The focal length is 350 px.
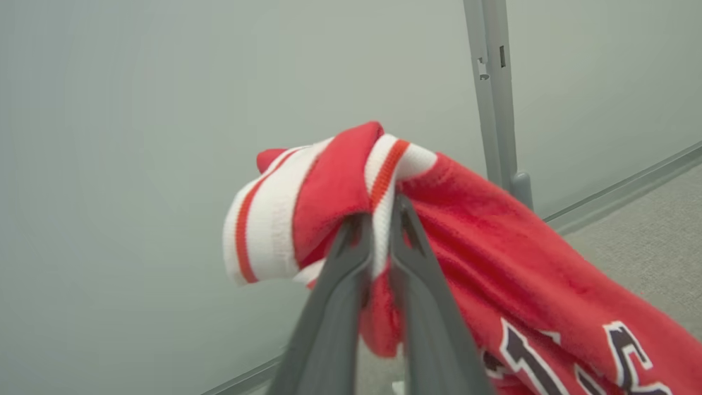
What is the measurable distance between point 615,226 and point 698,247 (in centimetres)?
6.8

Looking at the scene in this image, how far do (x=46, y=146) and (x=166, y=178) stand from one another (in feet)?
0.404

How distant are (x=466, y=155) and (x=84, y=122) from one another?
516 mm

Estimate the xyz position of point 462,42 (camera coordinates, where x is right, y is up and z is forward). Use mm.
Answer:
(159, 221, 476)

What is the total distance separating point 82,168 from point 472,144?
1.744ft

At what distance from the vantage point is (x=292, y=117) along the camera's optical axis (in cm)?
45.2

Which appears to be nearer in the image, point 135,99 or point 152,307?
point 135,99

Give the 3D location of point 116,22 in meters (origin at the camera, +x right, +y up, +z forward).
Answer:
(-0.238, 0.177, 0.346)

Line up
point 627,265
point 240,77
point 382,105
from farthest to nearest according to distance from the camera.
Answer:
point 382,105 → point 240,77 → point 627,265

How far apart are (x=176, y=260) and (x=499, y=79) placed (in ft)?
1.741

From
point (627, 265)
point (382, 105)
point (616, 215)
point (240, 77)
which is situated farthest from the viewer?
point (382, 105)

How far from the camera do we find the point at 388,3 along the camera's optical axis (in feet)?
1.384

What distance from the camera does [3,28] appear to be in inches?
12.51

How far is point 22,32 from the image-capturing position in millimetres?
325

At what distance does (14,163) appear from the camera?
0.378 metres

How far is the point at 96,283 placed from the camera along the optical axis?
456 mm

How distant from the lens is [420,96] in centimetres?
49.6

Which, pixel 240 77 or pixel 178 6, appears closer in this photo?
pixel 178 6

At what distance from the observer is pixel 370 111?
0.482m

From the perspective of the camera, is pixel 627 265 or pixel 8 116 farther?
pixel 8 116

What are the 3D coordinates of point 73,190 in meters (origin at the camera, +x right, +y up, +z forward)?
(-0.324, 0.009, 0.408)

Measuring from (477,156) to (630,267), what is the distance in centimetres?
30.7

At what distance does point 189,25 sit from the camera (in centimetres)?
36.8
